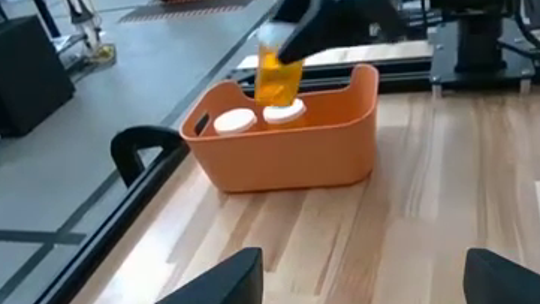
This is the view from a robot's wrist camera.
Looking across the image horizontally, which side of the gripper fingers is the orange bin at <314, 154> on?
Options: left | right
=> left
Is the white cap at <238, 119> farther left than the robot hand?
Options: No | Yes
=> Yes
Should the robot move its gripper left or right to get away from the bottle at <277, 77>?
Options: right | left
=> right
